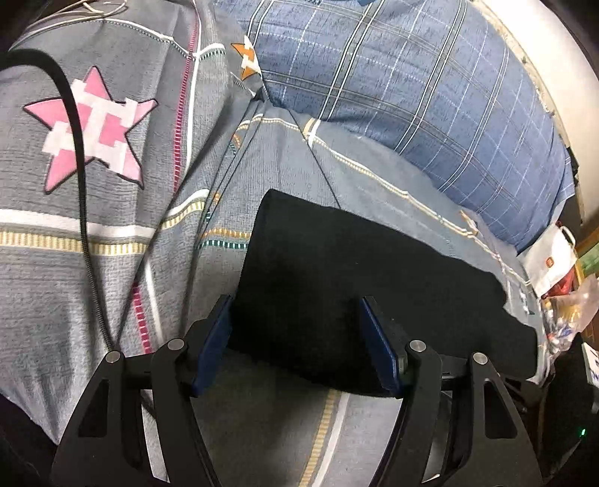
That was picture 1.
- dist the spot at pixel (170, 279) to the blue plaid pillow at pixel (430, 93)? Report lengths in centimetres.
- 45.9 cm
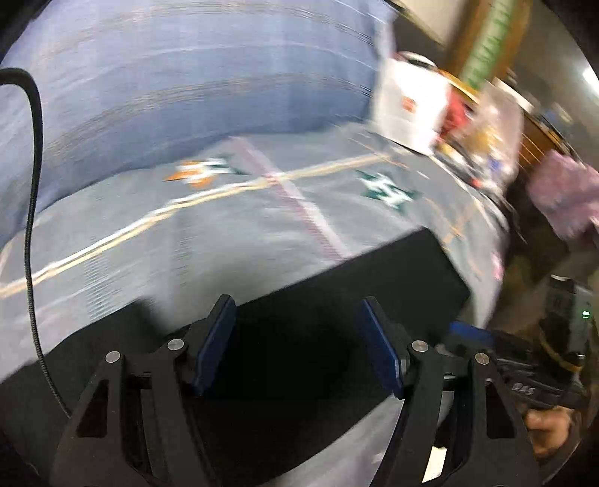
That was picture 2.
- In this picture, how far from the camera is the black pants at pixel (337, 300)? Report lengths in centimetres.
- 18.8 cm
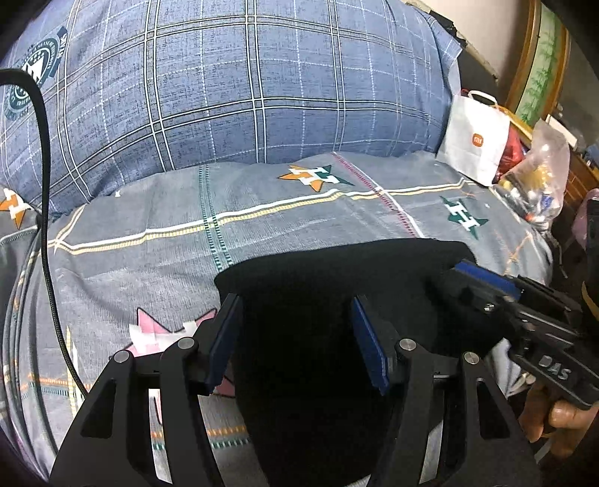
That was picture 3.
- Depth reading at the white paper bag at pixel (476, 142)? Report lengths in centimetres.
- 41.2 cm
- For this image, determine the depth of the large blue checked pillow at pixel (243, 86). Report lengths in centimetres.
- 27.8 cm
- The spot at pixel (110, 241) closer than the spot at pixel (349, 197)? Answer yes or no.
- yes
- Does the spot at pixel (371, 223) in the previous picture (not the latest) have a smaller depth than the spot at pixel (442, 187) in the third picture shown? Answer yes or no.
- yes
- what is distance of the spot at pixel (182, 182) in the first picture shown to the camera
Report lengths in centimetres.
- 15.2 cm
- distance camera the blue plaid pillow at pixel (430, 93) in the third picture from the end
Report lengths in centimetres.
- 29.2 cm
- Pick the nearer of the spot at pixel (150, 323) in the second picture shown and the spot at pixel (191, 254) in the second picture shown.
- the spot at pixel (150, 323) in the second picture shown
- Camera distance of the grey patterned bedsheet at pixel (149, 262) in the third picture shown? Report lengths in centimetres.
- 19.3 cm
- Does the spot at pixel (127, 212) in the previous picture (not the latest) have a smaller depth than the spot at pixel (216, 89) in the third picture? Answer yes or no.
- yes
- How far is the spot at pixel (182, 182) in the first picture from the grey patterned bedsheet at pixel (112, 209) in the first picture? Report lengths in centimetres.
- 6.4 cm
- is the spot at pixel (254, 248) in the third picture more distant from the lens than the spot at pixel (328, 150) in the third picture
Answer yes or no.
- no
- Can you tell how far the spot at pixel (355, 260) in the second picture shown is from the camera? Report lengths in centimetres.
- 21.8 cm
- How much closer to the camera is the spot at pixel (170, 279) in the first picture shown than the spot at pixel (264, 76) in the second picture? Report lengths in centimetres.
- 19.7 cm
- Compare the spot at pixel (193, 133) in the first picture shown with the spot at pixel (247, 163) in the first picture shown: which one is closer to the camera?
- the spot at pixel (193, 133) in the first picture shown
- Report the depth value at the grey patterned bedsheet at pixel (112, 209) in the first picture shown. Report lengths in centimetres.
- 9.8 cm
